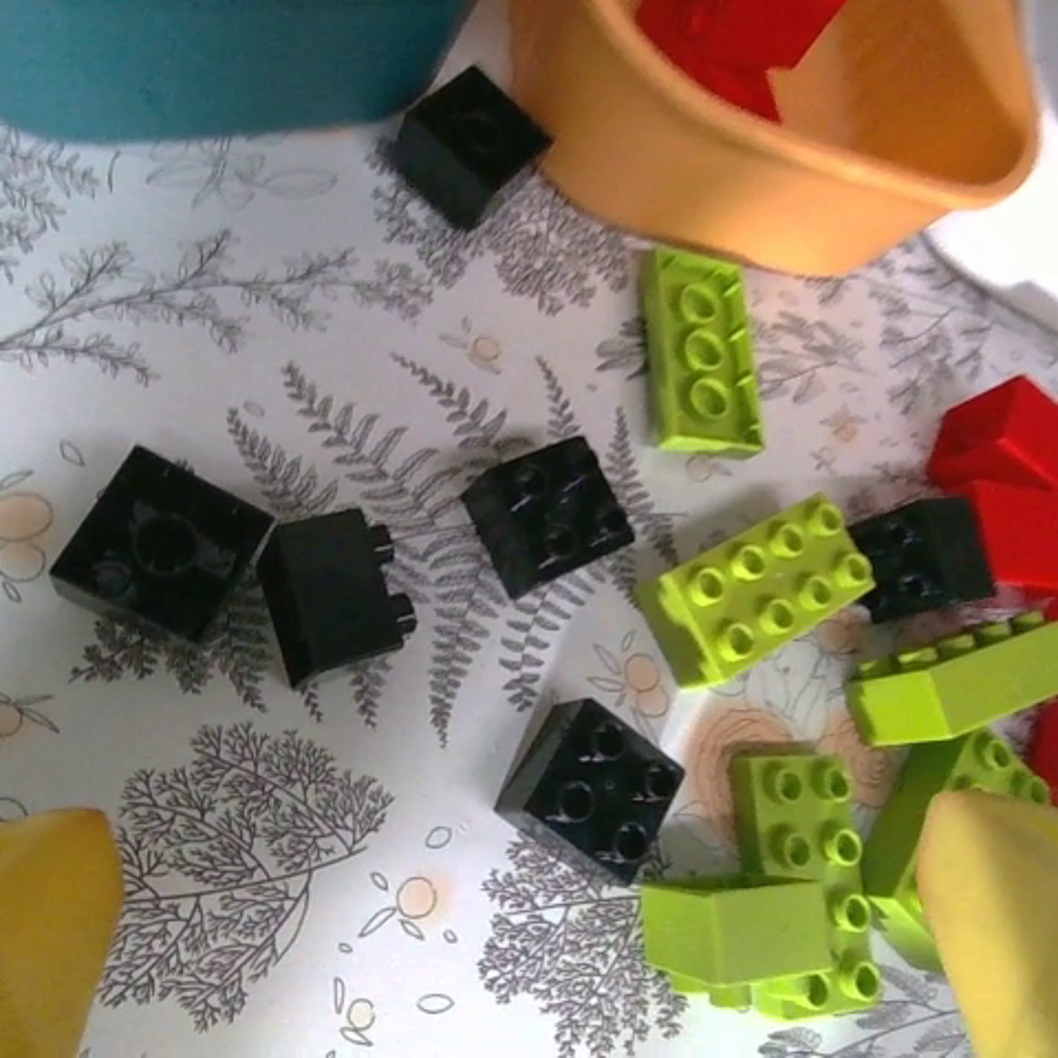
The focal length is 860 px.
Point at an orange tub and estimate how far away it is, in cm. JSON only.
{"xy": [907, 109], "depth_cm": 30.5}
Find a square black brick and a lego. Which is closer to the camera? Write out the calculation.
Square black brick: at (545, 512), depth ≈ 21.2 cm
Lego: at (164, 545), depth ≈ 17.3 cm
Comparison: 17.3 < 21.2
Closer to the camera: lego
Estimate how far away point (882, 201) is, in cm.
24.1
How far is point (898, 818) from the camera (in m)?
0.241
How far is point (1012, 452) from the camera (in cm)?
27.0
